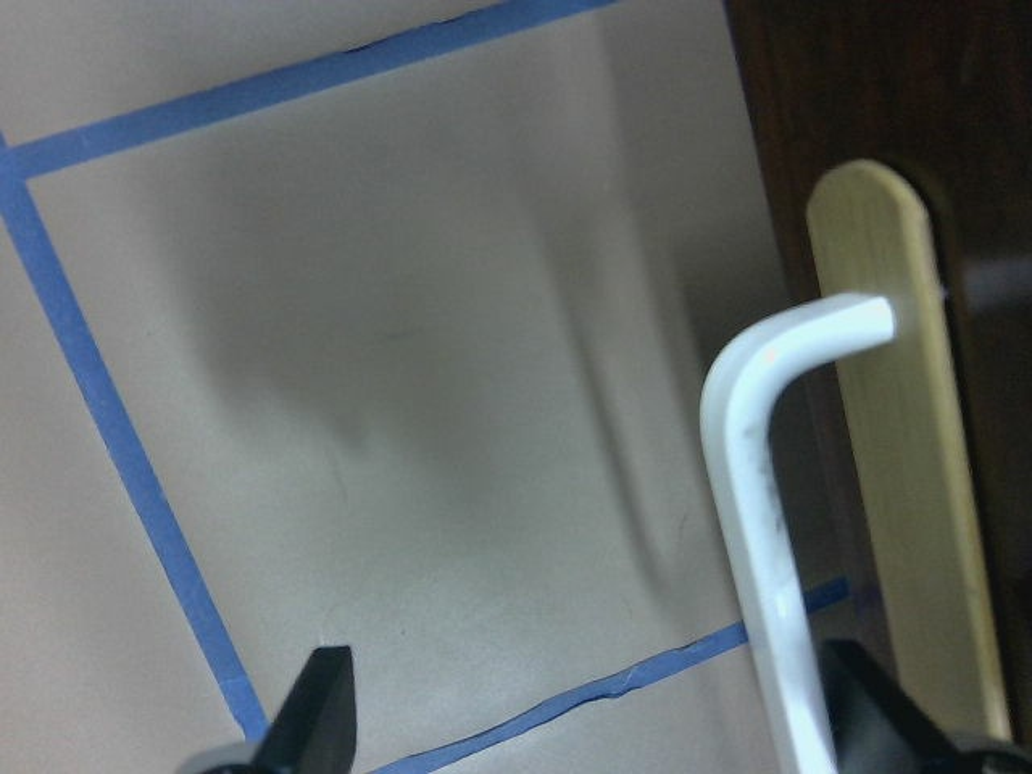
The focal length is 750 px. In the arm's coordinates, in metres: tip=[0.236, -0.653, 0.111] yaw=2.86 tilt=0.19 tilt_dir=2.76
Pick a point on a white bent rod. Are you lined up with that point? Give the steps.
White bent rod: pixel (750, 452)
Spot straight below the gripper: (497, 509)
Gap right in the image ≈ 0.035 m
Gap up in the image ≈ 0.044 m
Image right, in the arm's axes = (cos(yaw), sin(yaw)) = (cos(2.86), sin(2.86)) = (-0.961, 0.278)
Image up, in the arm's axes = (-sin(yaw), cos(yaw)) = (-0.278, -0.961)
Move = gap right × image right + gap up × image up = 0.035 × (-0.961, 0.278) + 0.044 × (-0.278, -0.961) = (-0.046, -0.033) m
Goal = tip + move = (0.236, -0.653) + (-0.046, -0.033) = (0.190, -0.686) m
Length of the move = √((-0.046)² + (-0.033)²) = 0.057 m
Lined up (within 0.02 m)? 0.057 ≥ 0.02, so no
